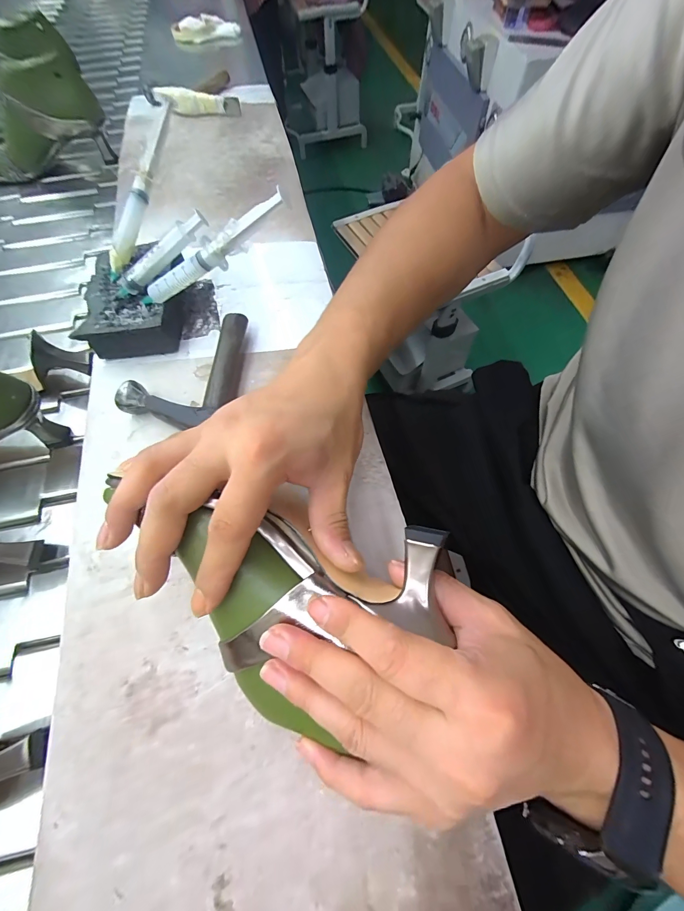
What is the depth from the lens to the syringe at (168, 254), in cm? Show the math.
Opposite edges: (118, 297), (202, 216)
Real size across the view ≈ 10.5 cm
Size in the image = √((202 - 118)² + (297 - 216)²) = 117 px
Focal length ≈ 340 px
Distance = focal length · real size / size in the image = 340 · 10.5 / 117 = 30.5 cm
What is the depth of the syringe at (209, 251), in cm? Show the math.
Opposite edges: (146, 304), (282, 195)
Real size across the view ≈ 14.7 cm
Size in the image = √((282 - 146)² + (304 - 195)²) = 174 px
Distance = focal length · real size / size in the image = 340 · 14.7 / 174 = 28.7 cm
